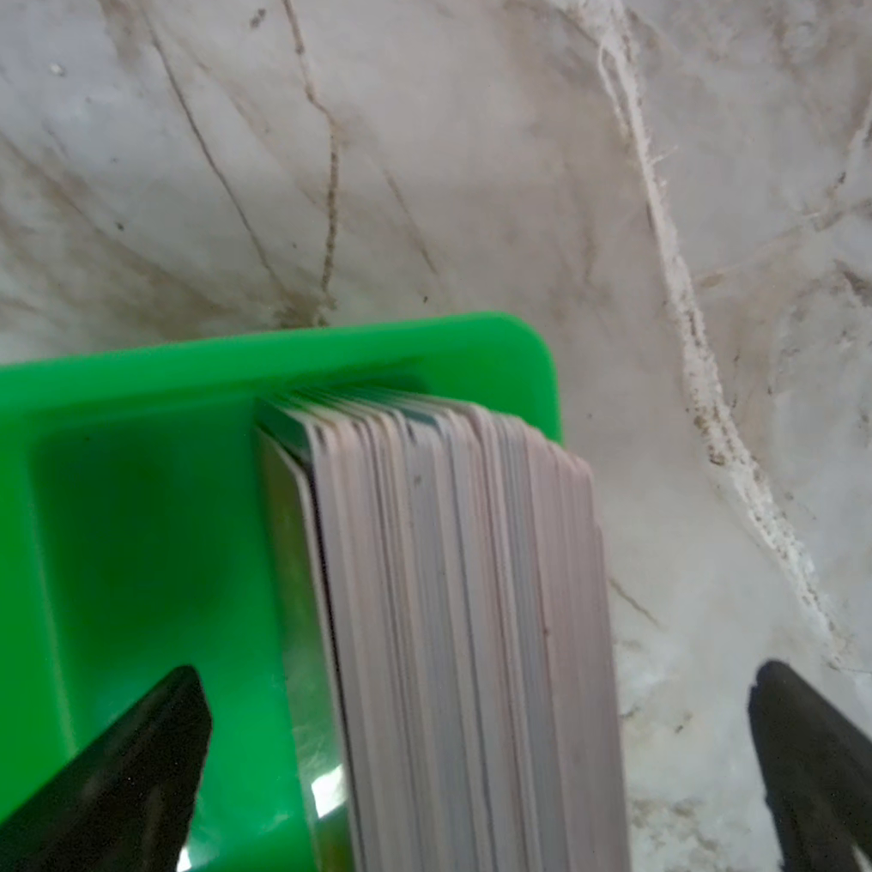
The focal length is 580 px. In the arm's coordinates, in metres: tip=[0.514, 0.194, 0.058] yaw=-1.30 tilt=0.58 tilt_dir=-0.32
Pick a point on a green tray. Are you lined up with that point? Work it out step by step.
Green tray: at (16, 523)
Where the gripper would land: (428, 608)
Offset right in the image ≈ -0.076 m
Offset up in the image ≈ 0.024 m
Image right, in the arm's axes = (cos(yaw), sin(yaw)) = (cos(-1.30), sin(-1.30)) = (0.267, -0.964)
Image up, in the arm's axes = (-sin(yaw), cos(yaw)) = (0.964, 0.267)
Move = offset right × image right + offset up × image up = -0.076 × (0.267, -0.964) + 0.024 × (0.964, 0.267) = (0.003, 0.080) m
New position = tip + move = (0.514, 0.194) + (0.003, 0.080) = (0.517, 0.274) m
Length of the move = √(0.003² + 0.080²) = 0.080 m
Lined up (within 0.02 m)? 0.080 ≥ 0.02, so no
